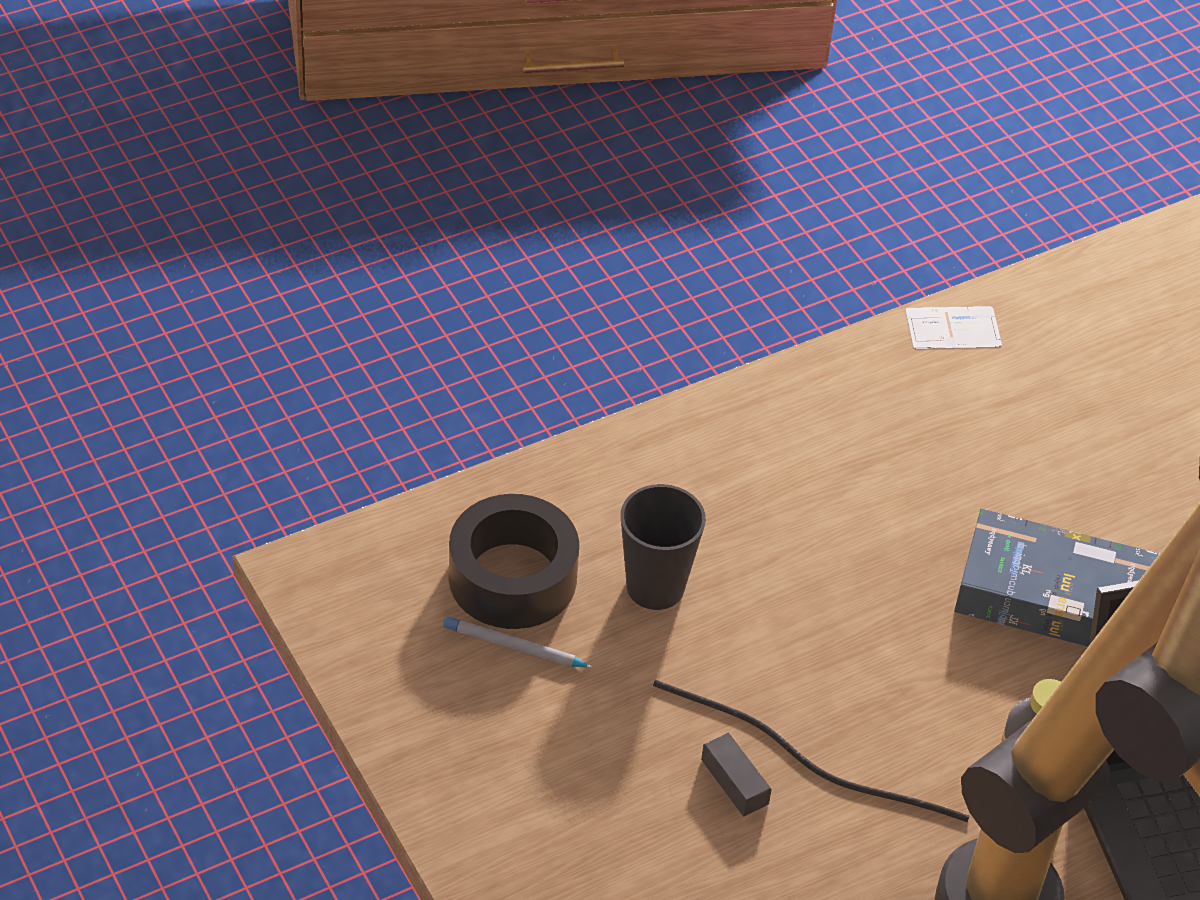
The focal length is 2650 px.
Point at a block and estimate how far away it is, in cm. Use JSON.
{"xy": [736, 774], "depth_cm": 217.2}
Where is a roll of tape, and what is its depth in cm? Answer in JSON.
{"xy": [513, 528], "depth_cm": 233.5}
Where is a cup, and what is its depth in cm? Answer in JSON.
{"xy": [660, 543], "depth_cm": 232.2}
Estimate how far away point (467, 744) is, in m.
2.207
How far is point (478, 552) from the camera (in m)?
2.335
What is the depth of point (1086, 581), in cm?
230.6
